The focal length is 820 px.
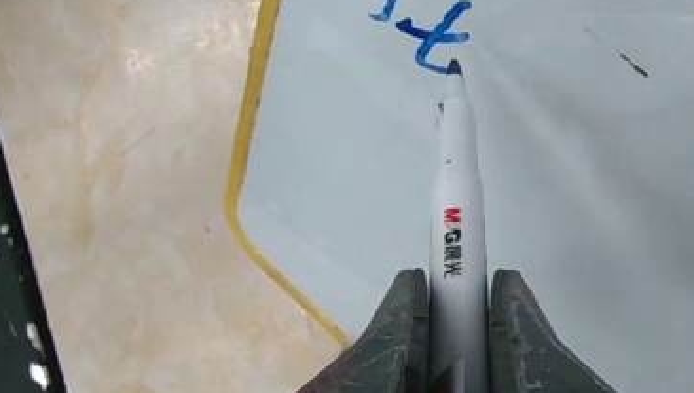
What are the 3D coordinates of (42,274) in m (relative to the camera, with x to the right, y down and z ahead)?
(-0.127, 0.033, 0.376)

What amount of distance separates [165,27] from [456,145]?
24.3cm

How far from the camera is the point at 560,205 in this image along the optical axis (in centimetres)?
19.6

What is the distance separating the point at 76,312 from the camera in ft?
1.216

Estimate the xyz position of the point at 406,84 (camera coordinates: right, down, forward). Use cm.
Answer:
(1.6, -2.9, 21.2)

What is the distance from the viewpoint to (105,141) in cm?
37.3

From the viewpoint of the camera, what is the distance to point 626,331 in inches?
8.01

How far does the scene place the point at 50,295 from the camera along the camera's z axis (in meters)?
0.374

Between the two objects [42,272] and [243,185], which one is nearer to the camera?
[243,185]

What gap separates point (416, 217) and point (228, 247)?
134 mm

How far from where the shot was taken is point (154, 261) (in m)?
0.363

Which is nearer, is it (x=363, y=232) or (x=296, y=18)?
(x=296, y=18)

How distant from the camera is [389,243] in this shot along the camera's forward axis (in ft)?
0.841

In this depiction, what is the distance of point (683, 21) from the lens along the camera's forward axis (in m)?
0.147

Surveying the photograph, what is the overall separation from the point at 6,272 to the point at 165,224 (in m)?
0.073

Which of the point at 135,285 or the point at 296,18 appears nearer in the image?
the point at 296,18

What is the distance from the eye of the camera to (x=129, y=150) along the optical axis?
37.0 cm

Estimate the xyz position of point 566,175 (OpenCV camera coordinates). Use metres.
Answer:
(0.052, -0.005, 0.190)

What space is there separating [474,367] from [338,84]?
0.443 ft

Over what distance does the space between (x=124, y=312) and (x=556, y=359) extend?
294 mm

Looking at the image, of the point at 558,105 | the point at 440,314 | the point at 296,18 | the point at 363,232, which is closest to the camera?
the point at 440,314

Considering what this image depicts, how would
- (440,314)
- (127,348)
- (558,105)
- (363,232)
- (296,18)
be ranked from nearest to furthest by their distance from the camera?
(440,314) → (558,105) → (296,18) → (363,232) → (127,348)

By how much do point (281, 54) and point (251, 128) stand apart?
4.0 centimetres
